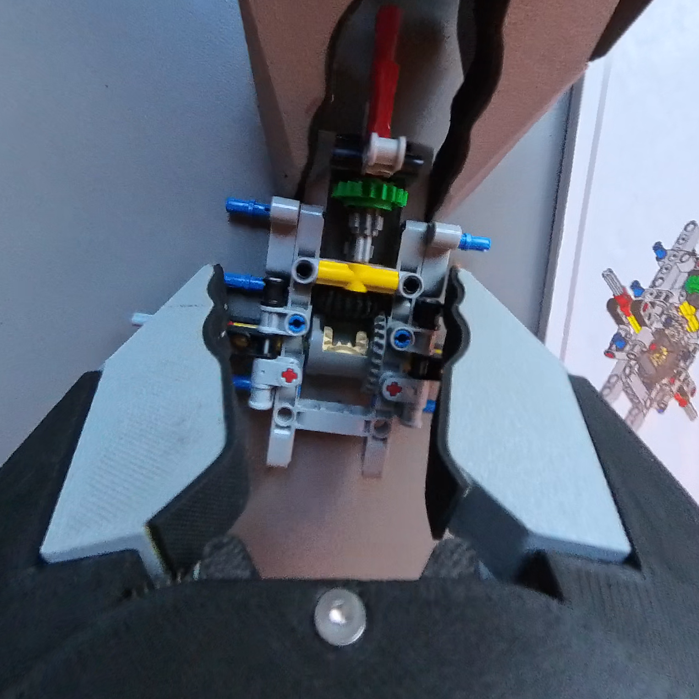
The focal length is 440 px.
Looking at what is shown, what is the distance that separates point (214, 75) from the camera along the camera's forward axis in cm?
13.3

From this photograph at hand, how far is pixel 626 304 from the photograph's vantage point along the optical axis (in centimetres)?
16.8

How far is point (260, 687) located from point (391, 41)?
147 mm

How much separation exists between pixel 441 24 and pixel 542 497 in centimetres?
14.7

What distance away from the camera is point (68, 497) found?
0.220ft

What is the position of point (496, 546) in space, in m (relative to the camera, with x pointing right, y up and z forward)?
(0.022, -0.028, 0.070)

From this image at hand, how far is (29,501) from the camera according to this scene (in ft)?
0.218

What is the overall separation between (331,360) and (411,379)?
0.084 feet

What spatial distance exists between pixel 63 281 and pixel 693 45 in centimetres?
22.9

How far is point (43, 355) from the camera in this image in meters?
0.147

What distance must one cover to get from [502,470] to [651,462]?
25 mm

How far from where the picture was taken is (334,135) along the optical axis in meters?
0.134

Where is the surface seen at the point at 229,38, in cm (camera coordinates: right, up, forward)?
(-3.8, 10.0, 13.1)

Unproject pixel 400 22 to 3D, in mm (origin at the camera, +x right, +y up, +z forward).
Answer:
(16, 108, 136)

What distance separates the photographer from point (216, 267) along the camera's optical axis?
12.6 cm

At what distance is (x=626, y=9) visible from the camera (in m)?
0.089

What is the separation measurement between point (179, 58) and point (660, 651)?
17.3 centimetres

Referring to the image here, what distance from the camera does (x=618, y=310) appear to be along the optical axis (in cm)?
16.8
